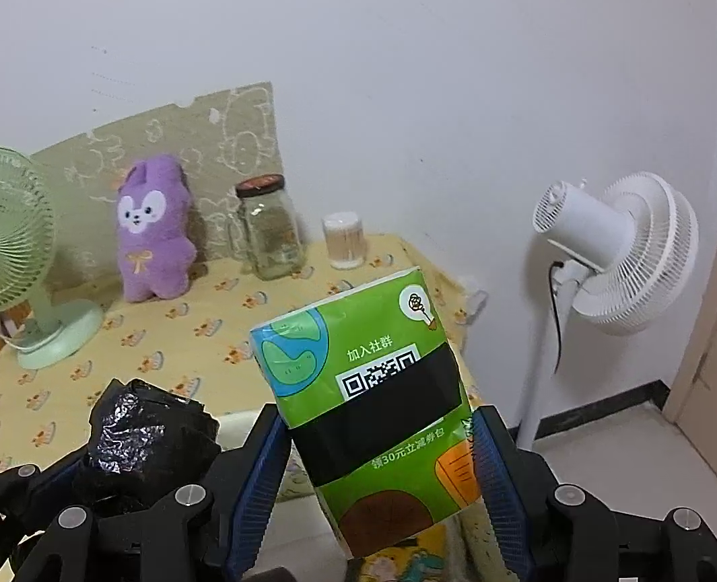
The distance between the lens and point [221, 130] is 59.8 cm.
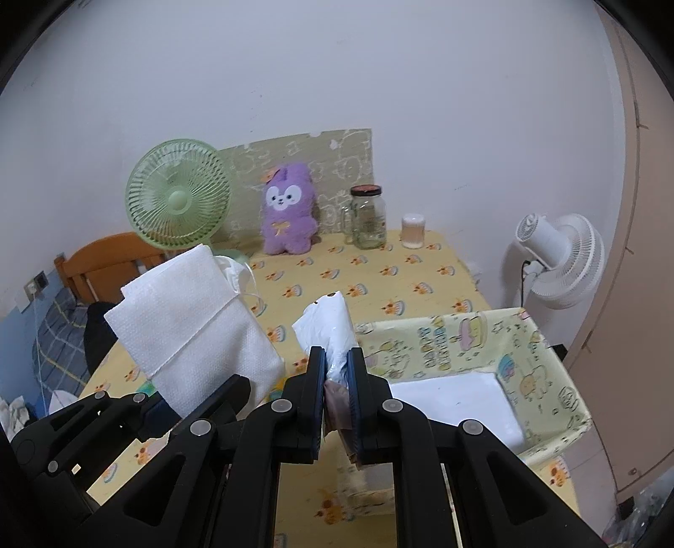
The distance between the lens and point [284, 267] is 56.4 cm.
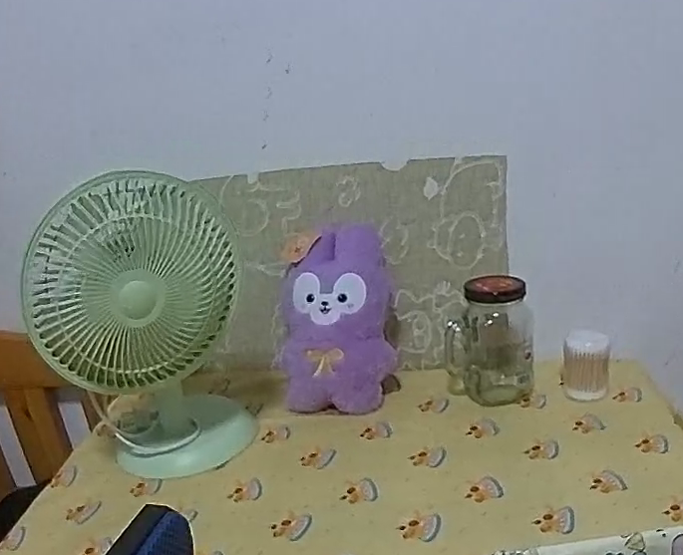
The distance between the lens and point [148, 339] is 54.9 cm.
